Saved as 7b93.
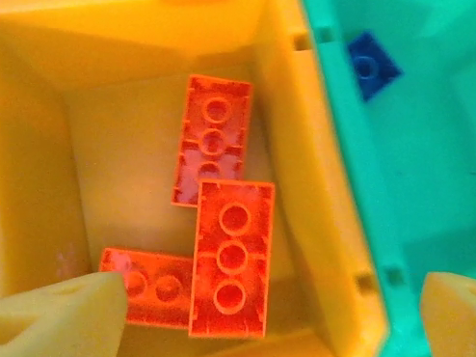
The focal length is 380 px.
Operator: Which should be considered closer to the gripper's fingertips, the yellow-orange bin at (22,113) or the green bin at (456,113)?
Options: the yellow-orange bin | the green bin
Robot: the yellow-orange bin
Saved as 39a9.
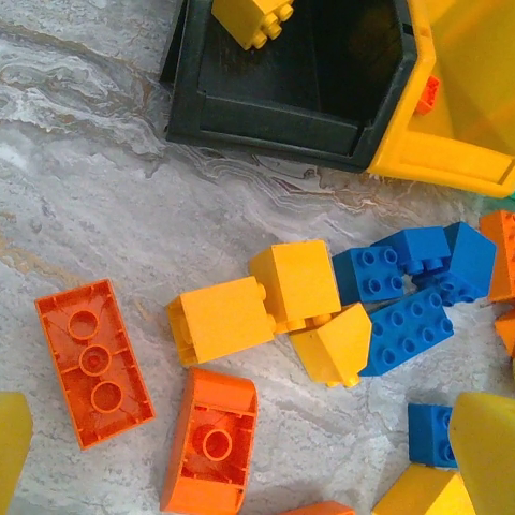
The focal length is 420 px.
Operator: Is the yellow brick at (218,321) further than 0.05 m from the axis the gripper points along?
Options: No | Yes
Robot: No
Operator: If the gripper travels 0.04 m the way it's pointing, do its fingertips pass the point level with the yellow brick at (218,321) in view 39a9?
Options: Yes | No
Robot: No
